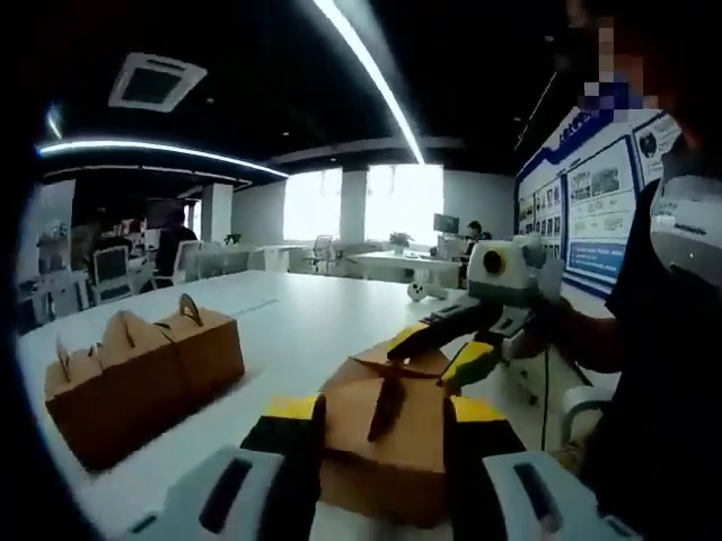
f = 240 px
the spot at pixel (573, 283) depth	163 cm
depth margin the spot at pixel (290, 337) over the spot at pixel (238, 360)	15 cm
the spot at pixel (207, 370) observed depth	22 cm
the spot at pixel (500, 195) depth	365 cm
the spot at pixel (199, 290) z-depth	73 cm
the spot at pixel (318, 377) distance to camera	31 cm
